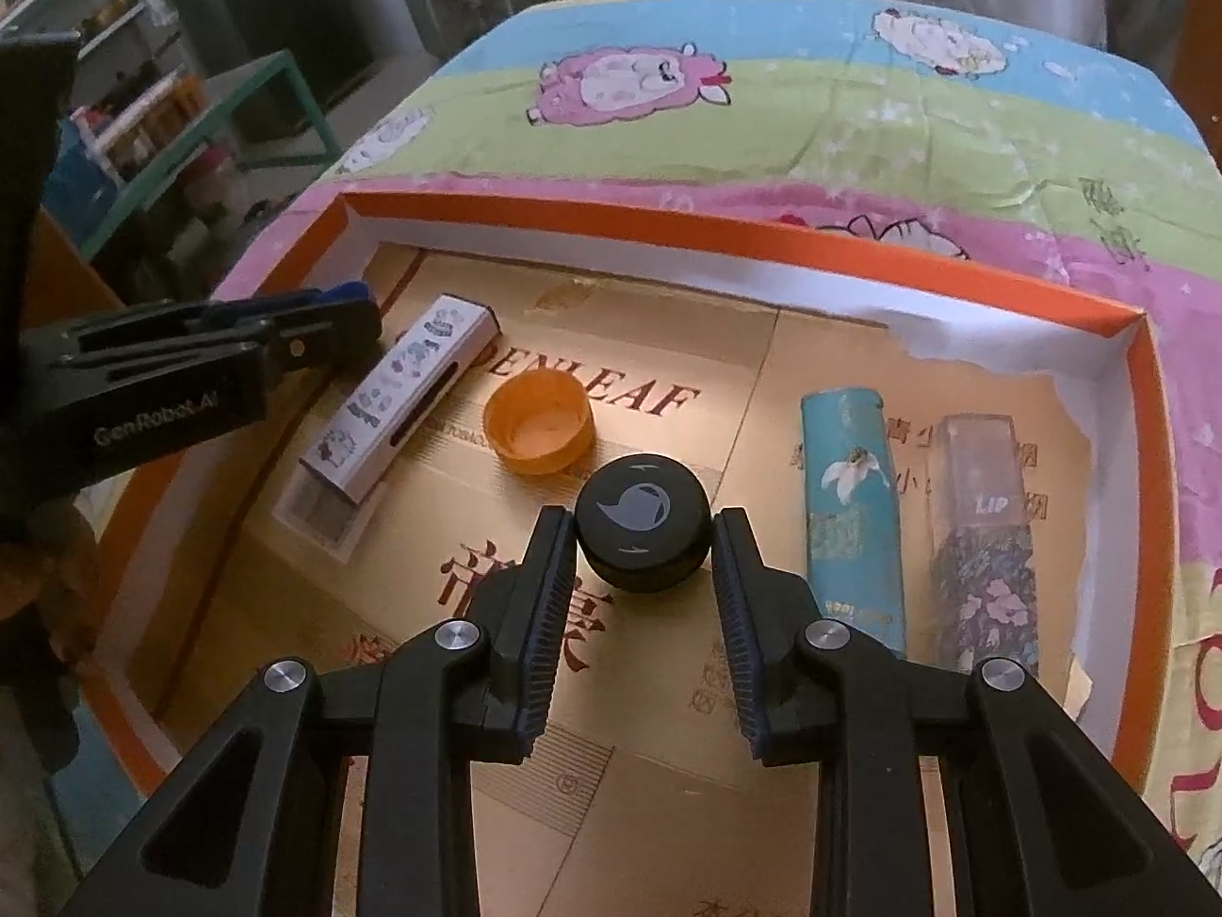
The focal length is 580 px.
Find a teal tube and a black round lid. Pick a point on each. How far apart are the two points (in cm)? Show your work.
Teal tube: at (855, 572), depth ≈ 11.5 cm
Black round lid: at (640, 512), depth ≈ 12.1 cm
Difference across the image ≈ 4.8 cm
Depth difference = 12.1 - 11.5 = 0.6 cm
Distance = √(difference across the image² + depth difference²) = √(4.8² + 0.6²) = 4.8 cm
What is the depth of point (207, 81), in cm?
116.5
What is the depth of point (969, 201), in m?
0.200
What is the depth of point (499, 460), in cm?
16.2
